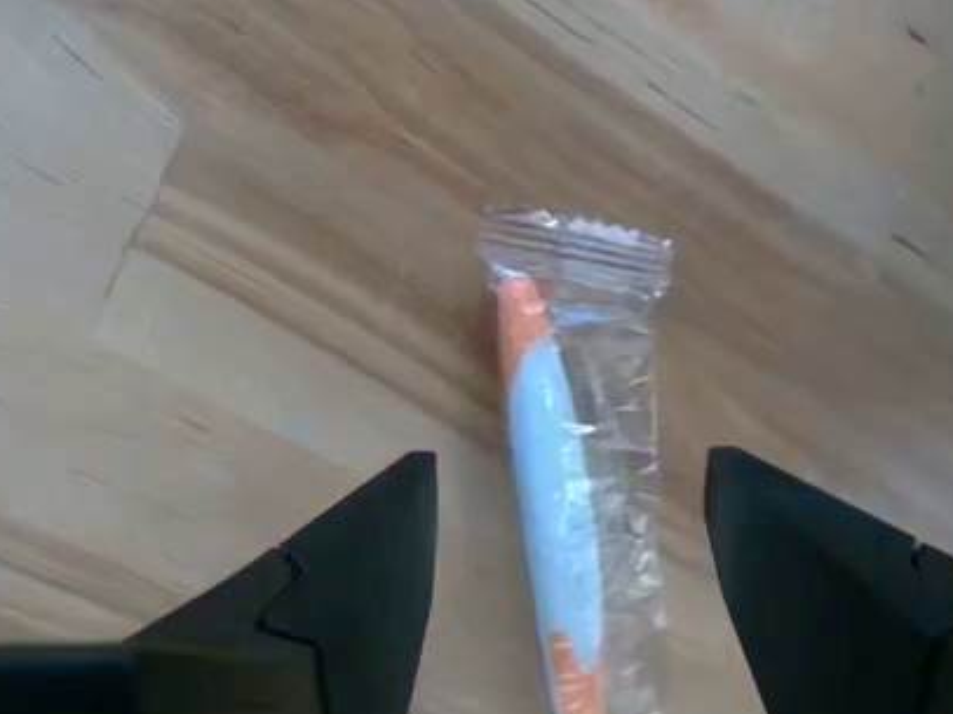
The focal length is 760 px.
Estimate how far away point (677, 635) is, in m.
0.145
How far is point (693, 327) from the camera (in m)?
0.130
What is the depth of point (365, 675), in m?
0.070
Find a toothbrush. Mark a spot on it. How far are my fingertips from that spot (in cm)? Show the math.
Where the fingertips would meet: pixel (585, 474), depth ~ 10.9 cm
Toothbrush: pixel (557, 513), depth ~ 12.8 cm
Ahead = object depth - fingertip depth = 12.8 - 10.9 = 1.9 cm
Right of the fingertips ~ -0.3 cm
Down from the fingertips ~ 1.0 cm
Total distance = sqrt(ahead**2 + right**2 + down**2) = sqrt(1.9**2 + (-0.3)**2 + 1.0**2) = 2.2 cm
